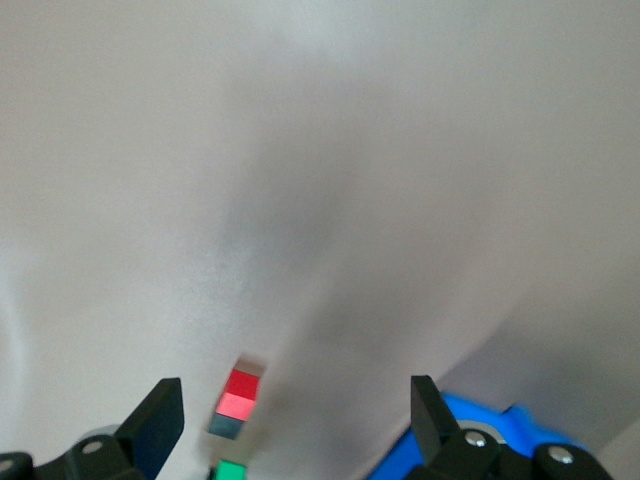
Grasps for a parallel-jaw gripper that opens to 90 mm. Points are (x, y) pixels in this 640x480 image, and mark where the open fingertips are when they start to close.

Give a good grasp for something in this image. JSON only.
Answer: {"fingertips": [[213, 395], [260, 407]]}

